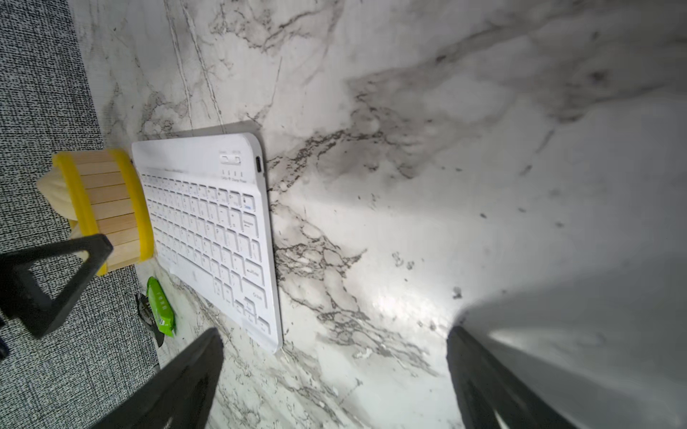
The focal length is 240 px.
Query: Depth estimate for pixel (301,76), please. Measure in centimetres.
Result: 11.9 cm
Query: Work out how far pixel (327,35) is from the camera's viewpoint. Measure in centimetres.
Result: 10.5 cm
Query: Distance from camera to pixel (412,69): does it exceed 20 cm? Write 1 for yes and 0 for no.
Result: 0
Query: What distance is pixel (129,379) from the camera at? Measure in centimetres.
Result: 55.3 cm
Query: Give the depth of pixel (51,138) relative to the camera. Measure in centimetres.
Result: 39.9 cm
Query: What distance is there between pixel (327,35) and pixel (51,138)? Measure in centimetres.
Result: 55.6 cm
